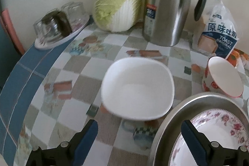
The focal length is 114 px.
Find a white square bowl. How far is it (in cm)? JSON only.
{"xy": [137, 90], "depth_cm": 23.6}
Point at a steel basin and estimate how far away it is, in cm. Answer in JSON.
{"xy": [176, 111], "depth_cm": 15.4}
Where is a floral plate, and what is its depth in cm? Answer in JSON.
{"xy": [222, 138], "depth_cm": 16.0}
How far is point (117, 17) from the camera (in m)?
0.265
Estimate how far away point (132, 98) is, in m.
0.226
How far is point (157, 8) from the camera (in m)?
0.231
